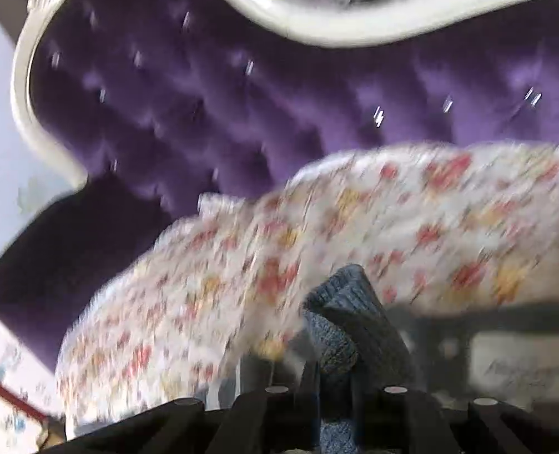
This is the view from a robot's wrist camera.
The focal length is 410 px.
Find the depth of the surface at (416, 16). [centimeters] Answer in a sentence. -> The surface at (416, 16) has a depth from the camera of 37.8 cm.
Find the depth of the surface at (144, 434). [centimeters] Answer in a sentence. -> The surface at (144, 434) has a depth from the camera of 7.5 cm.
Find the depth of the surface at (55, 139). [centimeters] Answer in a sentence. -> The surface at (55, 139) has a depth from the camera of 65.3 cm.
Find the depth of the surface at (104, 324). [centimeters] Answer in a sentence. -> The surface at (104, 324) has a depth from the camera of 55.6 cm.
